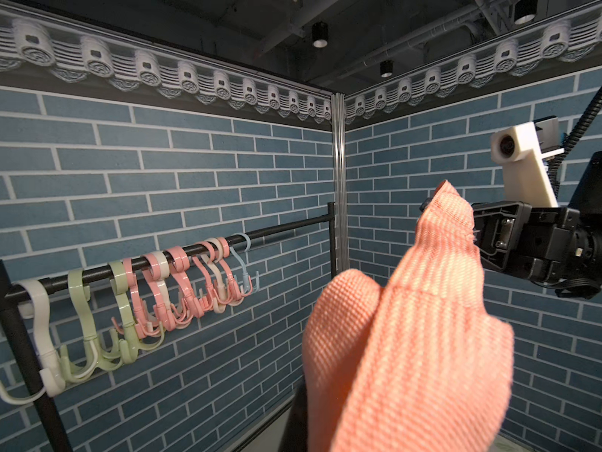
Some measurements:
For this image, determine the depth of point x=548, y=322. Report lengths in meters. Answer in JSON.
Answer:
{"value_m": 0.587}
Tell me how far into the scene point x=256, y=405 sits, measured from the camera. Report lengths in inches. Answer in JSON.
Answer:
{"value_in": 31.1}
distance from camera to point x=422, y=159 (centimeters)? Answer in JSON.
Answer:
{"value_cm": 76.3}
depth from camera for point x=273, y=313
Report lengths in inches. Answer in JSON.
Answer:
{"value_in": 32.1}
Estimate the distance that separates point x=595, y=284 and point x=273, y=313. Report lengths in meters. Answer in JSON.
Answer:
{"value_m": 0.733}
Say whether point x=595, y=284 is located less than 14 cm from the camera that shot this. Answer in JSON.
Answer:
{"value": false}
